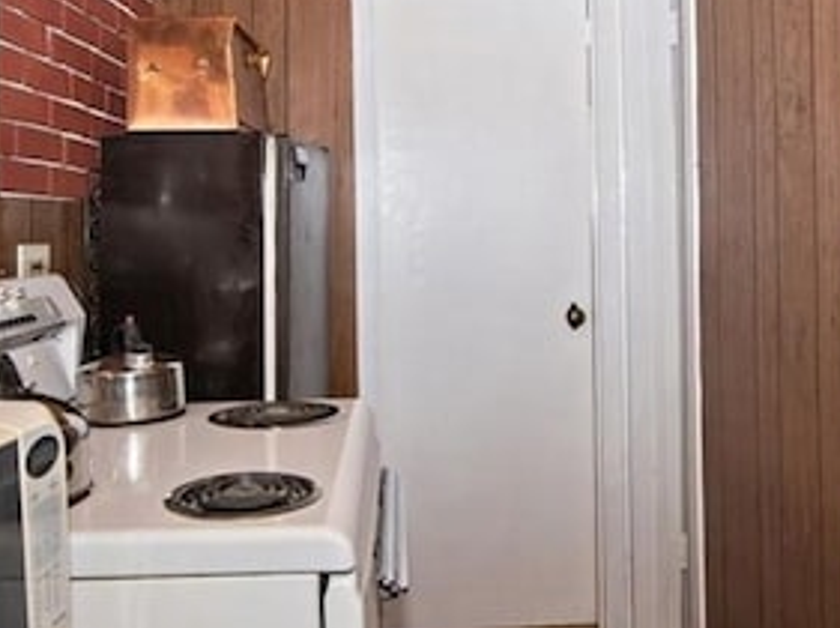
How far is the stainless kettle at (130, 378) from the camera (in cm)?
178.0
